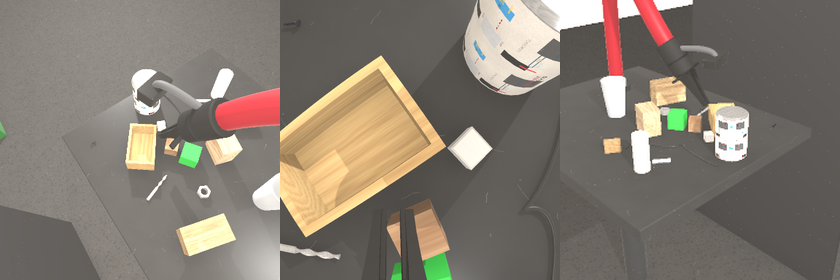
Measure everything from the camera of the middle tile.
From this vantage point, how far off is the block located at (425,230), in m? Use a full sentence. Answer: From the lens, the block located at (425,230) is about 0.149 metres away.
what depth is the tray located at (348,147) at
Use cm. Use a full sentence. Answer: The distance from the camera to the tray located at (348,147) is 17.9 centimetres.
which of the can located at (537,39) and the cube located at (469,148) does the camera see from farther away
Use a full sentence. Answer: In this photo, of the can located at (537,39) and the cube located at (469,148), the more distant one is the cube.
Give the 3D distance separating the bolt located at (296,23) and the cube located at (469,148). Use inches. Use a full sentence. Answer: The cube located at (469,148) lies at a distance from the bolt located at (296,23) of about 7.3 inches.
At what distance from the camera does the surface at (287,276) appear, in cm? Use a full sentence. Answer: The z-distance from the camera to the surface at (287,276) is 17.8 centimetres.
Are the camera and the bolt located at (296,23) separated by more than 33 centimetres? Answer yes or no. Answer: no
